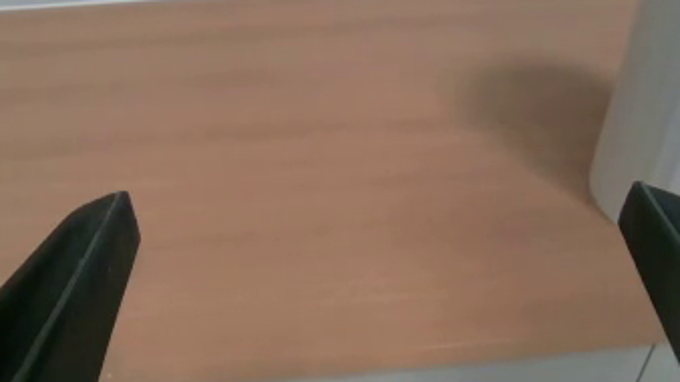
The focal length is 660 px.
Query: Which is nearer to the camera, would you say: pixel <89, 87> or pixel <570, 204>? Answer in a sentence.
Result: That's pixel <570, 204>.
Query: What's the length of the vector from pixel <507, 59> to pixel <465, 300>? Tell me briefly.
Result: roughly 33.5 centimetres
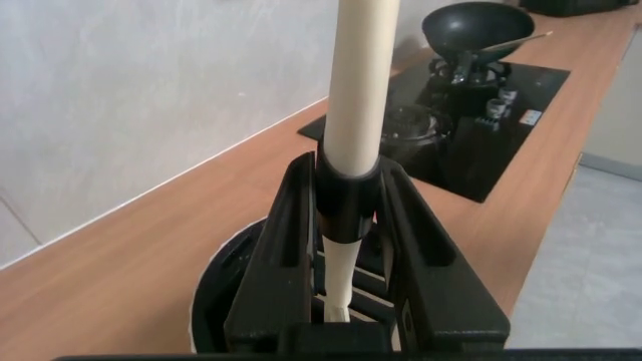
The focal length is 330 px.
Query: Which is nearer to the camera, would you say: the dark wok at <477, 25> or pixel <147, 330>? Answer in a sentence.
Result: That's pixel <147, 330>.
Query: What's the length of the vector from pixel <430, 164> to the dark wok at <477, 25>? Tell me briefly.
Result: roughly 68.4 centimetres
